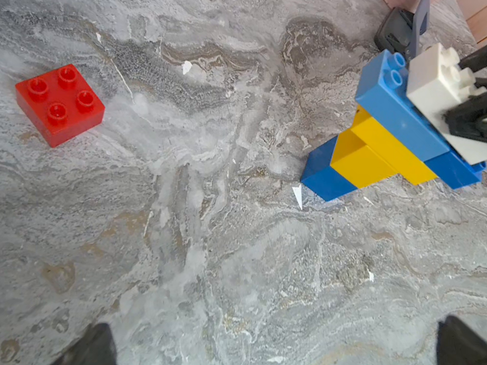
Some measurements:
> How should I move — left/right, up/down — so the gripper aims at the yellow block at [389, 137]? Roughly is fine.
69 mm to the right and 2 mm up
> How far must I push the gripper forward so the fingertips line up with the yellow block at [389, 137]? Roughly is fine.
about 119 mm
